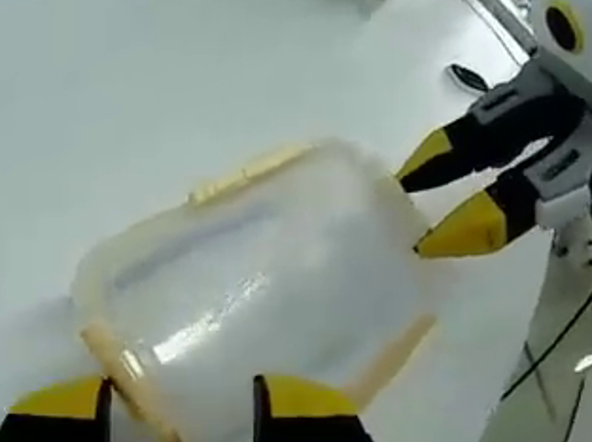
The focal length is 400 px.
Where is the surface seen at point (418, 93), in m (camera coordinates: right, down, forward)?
(0.168, -0.159, 0.490)

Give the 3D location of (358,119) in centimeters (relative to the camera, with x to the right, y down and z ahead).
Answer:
(6.3, -9.5, 37.8)

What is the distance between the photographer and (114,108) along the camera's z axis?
24.0 centimetres

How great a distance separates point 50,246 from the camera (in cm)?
17.9

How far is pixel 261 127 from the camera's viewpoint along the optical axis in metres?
0.302

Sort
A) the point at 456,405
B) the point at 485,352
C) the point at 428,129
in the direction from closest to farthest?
the point at 456,405 < the point at 485,352 < the point at 428,129

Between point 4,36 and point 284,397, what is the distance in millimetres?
303

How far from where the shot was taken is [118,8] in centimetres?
28.9

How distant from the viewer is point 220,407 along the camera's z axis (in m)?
0.190

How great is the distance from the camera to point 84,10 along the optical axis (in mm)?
270

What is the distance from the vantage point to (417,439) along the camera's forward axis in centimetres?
24.9

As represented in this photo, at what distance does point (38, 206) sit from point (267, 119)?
0.186 metres

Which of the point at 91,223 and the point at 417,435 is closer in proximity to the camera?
the point at 91,223

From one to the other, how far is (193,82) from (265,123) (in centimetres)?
6.5

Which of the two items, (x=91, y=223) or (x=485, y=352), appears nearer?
(x=91, y=223)

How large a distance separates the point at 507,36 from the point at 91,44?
1573mm

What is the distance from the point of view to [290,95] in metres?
0.341

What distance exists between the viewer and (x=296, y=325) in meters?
0.235

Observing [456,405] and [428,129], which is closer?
[456,405]

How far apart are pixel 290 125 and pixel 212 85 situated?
0.230ft

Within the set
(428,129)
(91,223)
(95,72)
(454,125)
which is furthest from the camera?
(428,129)

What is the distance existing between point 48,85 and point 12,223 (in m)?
0.107

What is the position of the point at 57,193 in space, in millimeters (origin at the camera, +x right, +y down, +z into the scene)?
(-131, -14, 194)
